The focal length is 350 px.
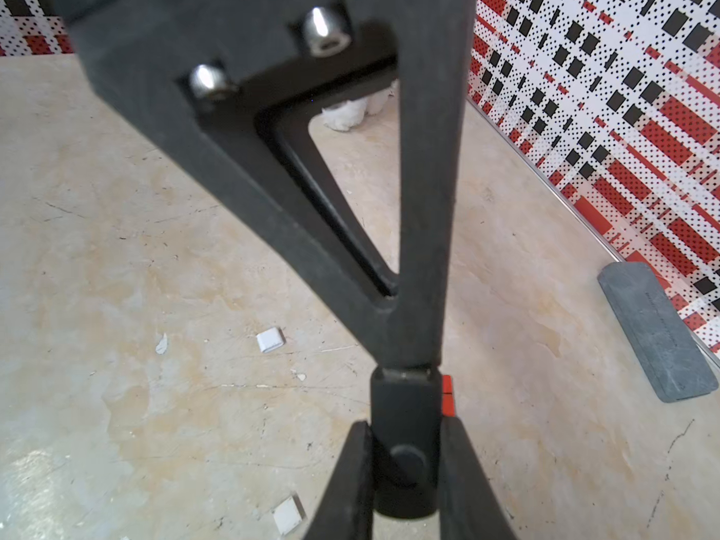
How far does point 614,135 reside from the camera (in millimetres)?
461

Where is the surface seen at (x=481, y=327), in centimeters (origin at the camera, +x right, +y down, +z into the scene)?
(14.0, 5.9, 37.8)

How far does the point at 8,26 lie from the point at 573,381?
2.623 ft

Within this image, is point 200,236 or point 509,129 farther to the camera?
point 509,129

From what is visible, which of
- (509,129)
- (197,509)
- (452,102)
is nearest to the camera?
(452,102)

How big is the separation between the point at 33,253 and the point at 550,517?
50.7cm

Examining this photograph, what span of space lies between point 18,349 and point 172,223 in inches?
5.78

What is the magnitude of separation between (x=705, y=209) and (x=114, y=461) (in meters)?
0.67

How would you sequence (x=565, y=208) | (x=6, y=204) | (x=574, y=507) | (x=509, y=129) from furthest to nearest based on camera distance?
(x=509, y=129) → (x=565, y=208) → (x=6, y=204) → (x=574, y=507)

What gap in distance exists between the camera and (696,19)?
1.118 ft

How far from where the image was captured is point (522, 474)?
0.31 metres

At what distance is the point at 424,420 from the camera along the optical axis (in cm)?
9.0

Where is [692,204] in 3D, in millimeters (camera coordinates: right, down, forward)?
(449, -83, 407)

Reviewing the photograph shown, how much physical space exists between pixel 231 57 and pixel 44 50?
0.66 metres

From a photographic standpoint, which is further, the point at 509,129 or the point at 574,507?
the point at 509,129

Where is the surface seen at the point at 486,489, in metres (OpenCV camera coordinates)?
(0.026, 0.041, 0.068)

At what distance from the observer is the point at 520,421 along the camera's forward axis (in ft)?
1.09

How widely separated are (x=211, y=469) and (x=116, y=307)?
15.7 cm

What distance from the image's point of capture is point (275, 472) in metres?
0.29

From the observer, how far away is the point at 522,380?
353 millimetres

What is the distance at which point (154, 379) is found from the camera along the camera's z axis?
308 millimetres

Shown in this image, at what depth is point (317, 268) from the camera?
7.3 centimetres
